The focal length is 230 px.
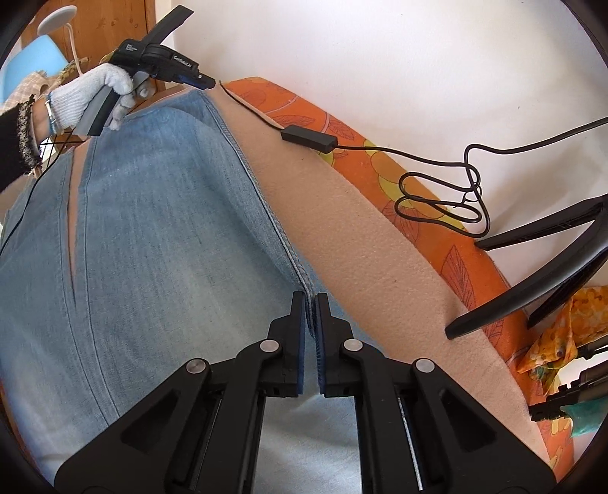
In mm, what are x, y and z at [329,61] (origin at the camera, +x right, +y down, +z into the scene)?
(33, -243, 243)

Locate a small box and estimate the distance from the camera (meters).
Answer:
(308, 139), 0.232 meters

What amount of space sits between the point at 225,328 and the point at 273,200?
115mm

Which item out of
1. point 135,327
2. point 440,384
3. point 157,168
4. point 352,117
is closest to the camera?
point 440,384

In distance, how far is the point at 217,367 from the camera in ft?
0.222

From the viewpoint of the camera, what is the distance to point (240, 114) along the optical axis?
0.274m

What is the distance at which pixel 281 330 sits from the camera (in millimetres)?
89

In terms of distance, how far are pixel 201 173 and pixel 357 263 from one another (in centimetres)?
17.4

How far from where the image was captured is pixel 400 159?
0.249m

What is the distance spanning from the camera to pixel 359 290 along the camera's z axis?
0.173 meters

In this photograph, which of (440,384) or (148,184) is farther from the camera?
(148,184)

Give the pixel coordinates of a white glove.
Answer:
[95,91]

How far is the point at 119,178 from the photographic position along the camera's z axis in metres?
0.213

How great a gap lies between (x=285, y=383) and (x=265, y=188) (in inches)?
7.02

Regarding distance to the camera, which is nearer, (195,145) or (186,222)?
(186,222)

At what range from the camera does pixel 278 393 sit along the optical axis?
0.214 ft

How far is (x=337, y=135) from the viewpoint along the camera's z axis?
270 mm

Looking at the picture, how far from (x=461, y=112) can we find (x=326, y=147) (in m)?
0.149

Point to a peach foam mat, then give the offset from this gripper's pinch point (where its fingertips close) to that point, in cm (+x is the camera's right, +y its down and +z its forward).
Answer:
[361,247], offset (4.5, -3.3, 5.9)

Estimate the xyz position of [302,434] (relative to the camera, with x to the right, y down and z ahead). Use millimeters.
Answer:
(-2, 124, 114)
